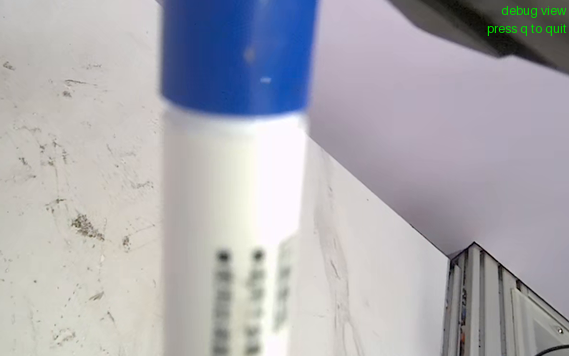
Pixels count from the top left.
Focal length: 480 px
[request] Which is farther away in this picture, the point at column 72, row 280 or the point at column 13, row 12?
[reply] the point at column 13, row 12
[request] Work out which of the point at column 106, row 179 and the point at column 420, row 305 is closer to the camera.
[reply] the point at column 106, row 179
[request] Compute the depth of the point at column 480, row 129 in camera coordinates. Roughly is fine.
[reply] ~65 centimeters
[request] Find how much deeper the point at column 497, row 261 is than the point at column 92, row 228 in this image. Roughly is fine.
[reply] ~37 centimeters
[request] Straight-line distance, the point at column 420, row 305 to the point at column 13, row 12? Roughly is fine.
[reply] ~52 centimeters
